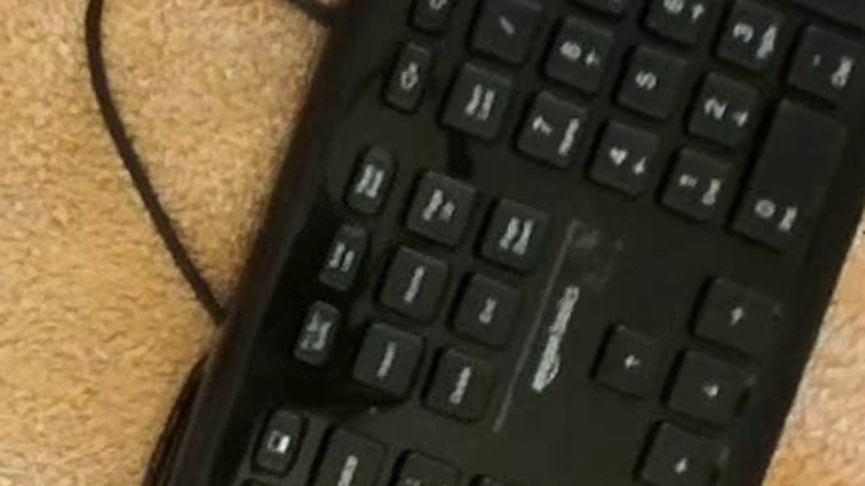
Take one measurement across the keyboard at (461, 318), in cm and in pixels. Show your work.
Physical size ≈ 13.7 cm
Opposite edges: (257, 241), (778, 438)
Apparent size = sqrt((778 - 257)^2 + (438 - 241)^2) = 557 px
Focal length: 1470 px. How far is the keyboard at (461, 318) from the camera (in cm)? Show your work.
Distance from the camera = focal length * physical size / apparent size = 1470 * 13.7 / 557 = 36.2 cm
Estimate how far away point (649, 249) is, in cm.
35.6
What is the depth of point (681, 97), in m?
0.35
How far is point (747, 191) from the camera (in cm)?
35.6
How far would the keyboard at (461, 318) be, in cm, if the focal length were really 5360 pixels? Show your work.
Distance from the camera = focal length * physical size / apparent size = 5360 * 13.7 / 557 = 131.8 cm
